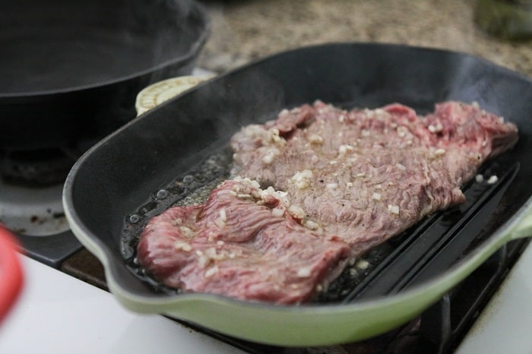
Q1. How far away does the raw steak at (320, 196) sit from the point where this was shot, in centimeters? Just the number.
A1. 48.3

